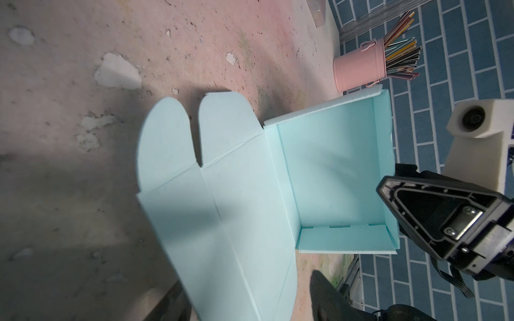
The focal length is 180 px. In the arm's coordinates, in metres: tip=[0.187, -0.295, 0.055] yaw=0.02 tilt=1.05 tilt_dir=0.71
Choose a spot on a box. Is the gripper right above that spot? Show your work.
Box: pixel (279, 192)
Spot straight below the gripper: (224, 272)
Error right in the picture ≈ 0.105 m
Error up in the picture ≈ 0.045 m
Picture right, in the arm's axes = (cos(yaw), sin(yaw)) = (cos(0.02), sin(0.02)) = (1.000, 0.020)
Picture up, in the arm's axes = (-sin(yaw), cos(yaw)) = (-0.020, 1.000)
Move = error right * picture right + error up * picture up = 0.105 * (1.000, 0.020) + 0.045 * (-0.020, 1.000) = (0.104, 0.047) m
Goal = tip + move = (0.187, -0.295) + (0.104, 0.047) = (0.291, -0.248) m
Length of the move = sqrt(0.104^2 + 0.047^2) = 0.114 m
Lined up (within 0.02 m)? 0.114 >= 0.02, so no
